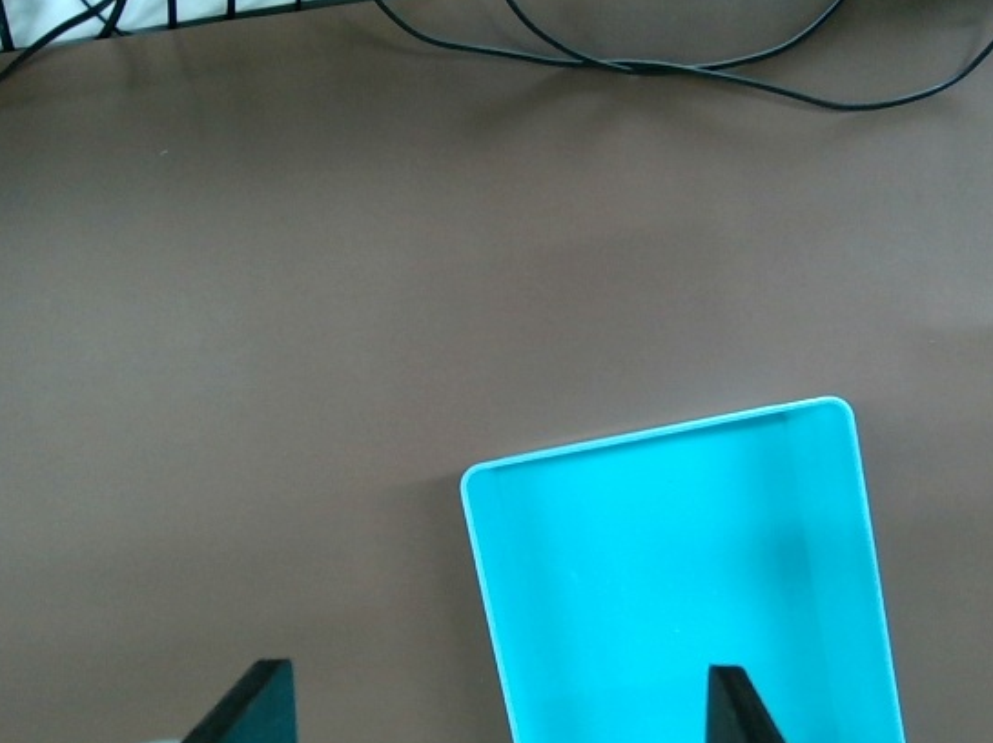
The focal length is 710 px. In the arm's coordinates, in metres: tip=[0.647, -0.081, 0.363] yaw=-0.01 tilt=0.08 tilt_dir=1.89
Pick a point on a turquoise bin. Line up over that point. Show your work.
Turquoise bin: at (655, 556)
Spot straight below the gripper: (546, 483)
Gap right in the image: about 0.080 m
Gap up in the image: about -0.055 m
Image right, in the arm's axes = (cos(yaw), sin(yaw)) = (cos(-0.01), sin(-0.01)) = (1.000, -0.010)
Image up, in the arm's axes = (-sin(yaw), cos(yaw)) = (0.010, 1.000)
Move = gap right * image right + gap up * image up = 0.080 * (1.000, -0.010) + (-0.055) * (0.010, 1.000) = (0.079, -0.056) m
Goal = tip + move = (0.647, -0.081) + (0.079, -0.056) = (0.726, -0.137) m
Distance to move = sqrt(0.079^2 + (-0.056)^2) = 0.097 m
Already lined up (within 0.02 m)? 0.097 >= 0.02, so no
